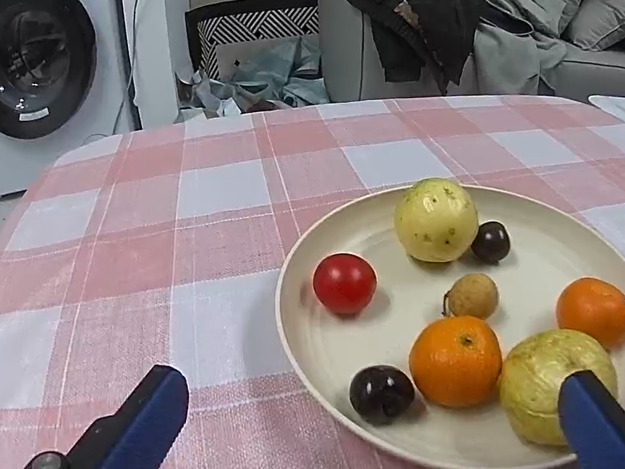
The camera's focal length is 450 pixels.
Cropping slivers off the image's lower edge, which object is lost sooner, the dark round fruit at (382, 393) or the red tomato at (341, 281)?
The dark round fruit.

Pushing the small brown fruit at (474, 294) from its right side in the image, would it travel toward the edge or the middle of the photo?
The middle.

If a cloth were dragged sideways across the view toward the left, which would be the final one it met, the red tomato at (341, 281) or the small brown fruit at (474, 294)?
The red tomato.

